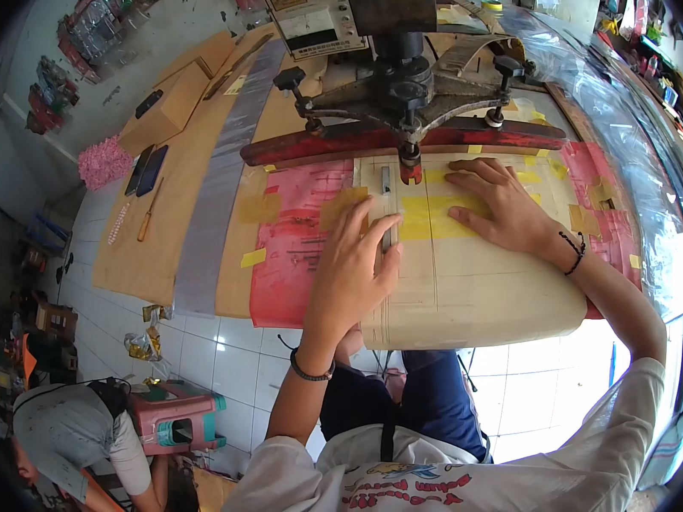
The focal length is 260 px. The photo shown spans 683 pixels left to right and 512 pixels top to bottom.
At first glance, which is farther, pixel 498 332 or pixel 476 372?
pixel 476 372

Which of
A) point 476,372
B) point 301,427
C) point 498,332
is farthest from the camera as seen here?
point 476,372

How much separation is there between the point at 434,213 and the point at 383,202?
69 mm

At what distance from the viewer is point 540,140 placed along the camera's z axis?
26.2cm

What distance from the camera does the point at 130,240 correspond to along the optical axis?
1.506 ft

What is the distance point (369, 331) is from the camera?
0.301 metres

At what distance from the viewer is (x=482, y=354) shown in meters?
0.949

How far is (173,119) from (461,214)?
727 millimetres

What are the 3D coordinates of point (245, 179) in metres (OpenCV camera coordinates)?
(-0.166, -0.131, 0.418)

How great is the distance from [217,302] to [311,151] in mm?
256

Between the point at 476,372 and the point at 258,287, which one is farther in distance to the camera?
the point at 476,372

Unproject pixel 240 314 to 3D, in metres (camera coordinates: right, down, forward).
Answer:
(-0.140, 0.081, 0.337)

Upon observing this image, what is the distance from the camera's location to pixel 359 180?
14.22 inches

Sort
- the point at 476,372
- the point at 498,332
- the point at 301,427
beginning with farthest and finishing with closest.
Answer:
the point at 476,372, the point at 301,427, the point at 498,332

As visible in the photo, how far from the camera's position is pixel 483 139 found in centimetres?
28.7

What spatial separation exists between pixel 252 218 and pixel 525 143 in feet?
1.379

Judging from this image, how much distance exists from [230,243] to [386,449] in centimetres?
45.2

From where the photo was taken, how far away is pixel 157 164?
0.530m

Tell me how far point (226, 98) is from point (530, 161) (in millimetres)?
698

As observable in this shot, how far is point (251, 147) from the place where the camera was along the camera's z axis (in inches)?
13.87

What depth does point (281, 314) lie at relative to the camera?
32.4 centimetres

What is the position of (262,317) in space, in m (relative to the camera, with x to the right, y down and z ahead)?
(-0.105, 0.082, 0.331)
